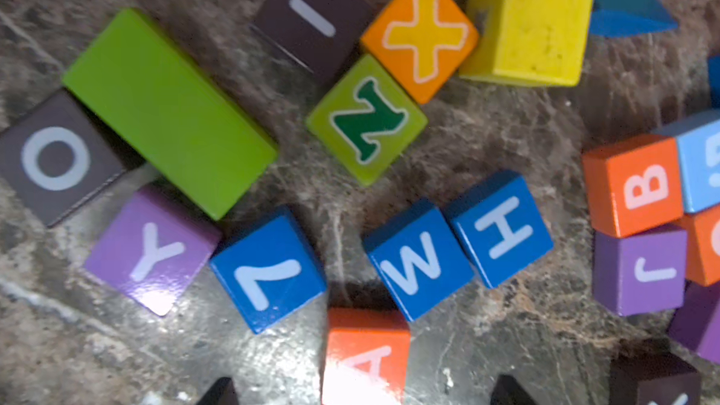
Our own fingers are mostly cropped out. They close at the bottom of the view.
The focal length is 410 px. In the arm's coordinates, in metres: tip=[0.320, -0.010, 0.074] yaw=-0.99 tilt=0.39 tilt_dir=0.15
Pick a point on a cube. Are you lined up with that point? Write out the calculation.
Cube: at (366, 121)
Going straight down, the gripper lands at: (335, 289)
Offset right in the picture ≈ 0.008 m
Offset up in the picture ≈ 0.060 m
Picture right, in the arm's axes = (cos(yaw), sin(yaw)) = (cos(-0.99), sin(-0.99)) = (0.549, -0.836)
Picture up, in the arm's axes = (-sin(yaw), cos(yaw)) = (0.836, 0.549)
Move = offset right · picture right + offset up · picture up = 0.008 · (0.549, -0.836) + 0.060 · (0.836, 0.549) = (0.055, 0.026) m
Goal = tip + move = (0.320, -0.010) + (0.055, 0.026) = (0.375, 0.016) m
Distance to move = √(0.055² + 0.026²) = 0.061 m
Lined up (within 0.02 m)? 0.061 ≥ 0.02, so no
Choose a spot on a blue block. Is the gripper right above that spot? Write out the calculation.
Blue block: at (269, 272)
Going straight down, the gripper lands at: (335, 289)
Offset right in the picture ≈ -0.023 m
Offset up in the picture ≈ 0.014 m
Picture right, in the arm's axes = (cos(yaw), sin(yaw)) = (cos(-0.99), sin(-0.99)) = (0.549, -0.836)
Picture up, in the arm's axes = (-sin(yaw), cos(yaw)) = (0.836, 0.549)
Move = offset right · picture right + offset up · picture up = -0.023 · (0.549, -0.836) + 0.014 · (0.836, 0.549) = (-0.001, 0.027) m
Goal = tip + move = (0.320, -0.010) + (-0.001, 0.027) = (0.319, 0.017) m
Distance to move = √((-0.001)² + 0.027²) = 0.027 m
Lined up (within 0.02 m)? 0.027 ≥ 0.02, so no
